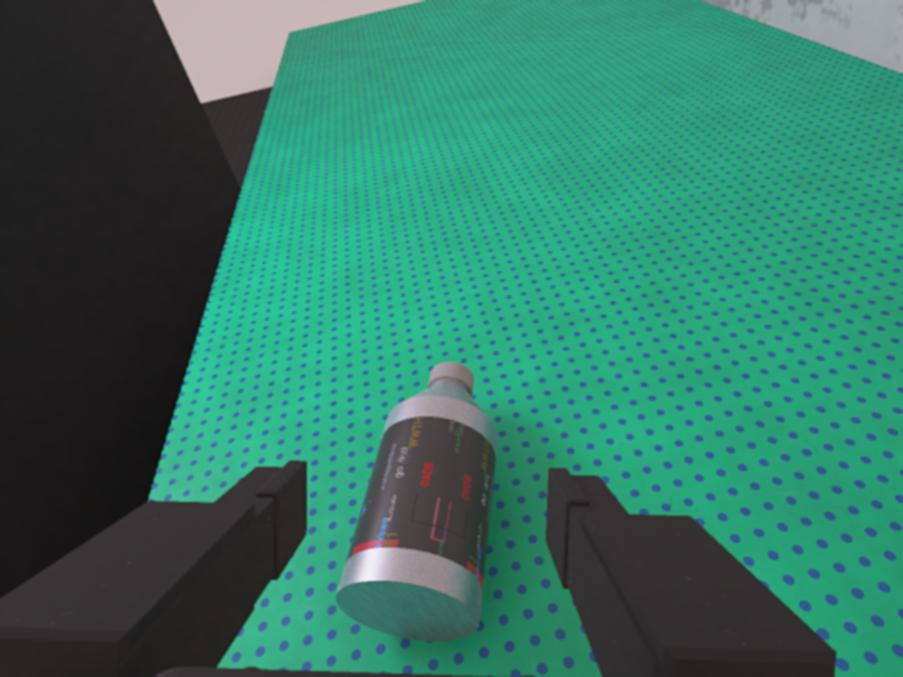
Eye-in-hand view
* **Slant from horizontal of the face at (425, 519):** 18°
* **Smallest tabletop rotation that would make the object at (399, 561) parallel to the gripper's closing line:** 83°
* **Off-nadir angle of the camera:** 49°
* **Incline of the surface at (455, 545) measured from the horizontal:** 46°
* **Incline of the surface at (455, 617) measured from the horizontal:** 90°
